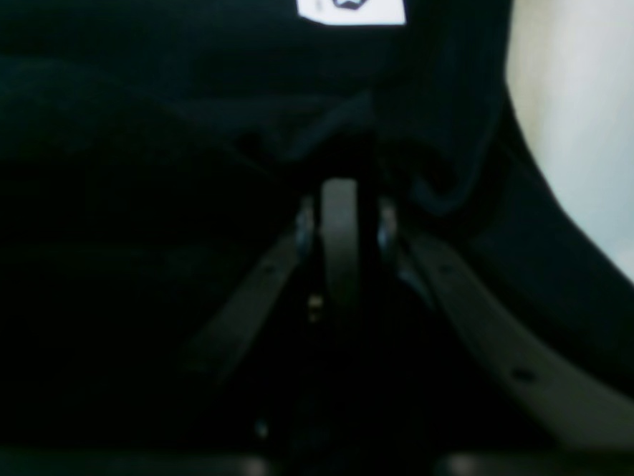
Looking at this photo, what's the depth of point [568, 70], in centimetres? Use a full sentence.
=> In this image, the depth of point [568, 70] is roughly 13.2 centimetres.
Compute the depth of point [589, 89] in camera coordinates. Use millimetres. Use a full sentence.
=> The distance between the lens and point [589, 89] is 131 millimetres.
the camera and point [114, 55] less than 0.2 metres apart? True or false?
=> True
